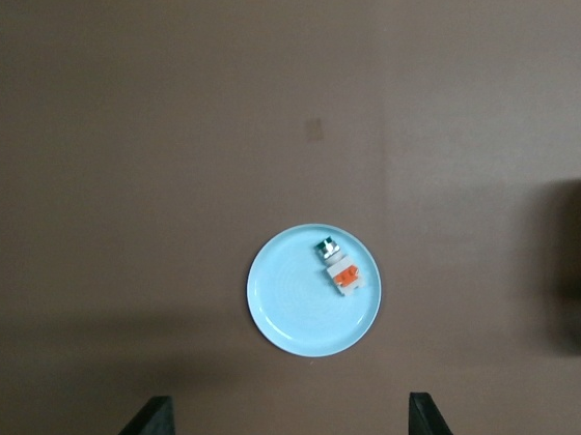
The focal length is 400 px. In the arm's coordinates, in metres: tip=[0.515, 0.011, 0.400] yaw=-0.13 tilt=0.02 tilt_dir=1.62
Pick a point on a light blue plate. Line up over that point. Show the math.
Light blue plate: at (299, 309)
Going straight down, the gripper lands at: (315, 275)
Error right in the image ≈ -0.023 m
Error up in the image ≈ -0.047 m
Image right, in the arm's axes = (cos(yaw), sin(yaw)) = (cos(-0.13), sin(-0.13)) = (0.992, -0.130)
Image up, in the arm's axes = (-sin(yaw), cos(yaw)) = (0.130, 0.992)
Move = error right * image right + error up * image up = -0.023 * (0.992, -0.130) + (-0.047) * (0.130, 0.992) = (-0.029, -0.044) m
Target = tip + move = (0.515, 0.011) + (-0.029, -0.044) = (0.486, -0.033) m
Distance to move = sqrt((-0.029)^2 + (-0.044)^2) = 0.053 m
Lined up before moving (within 0.02 m)? 0.053 >= 0.02, so no
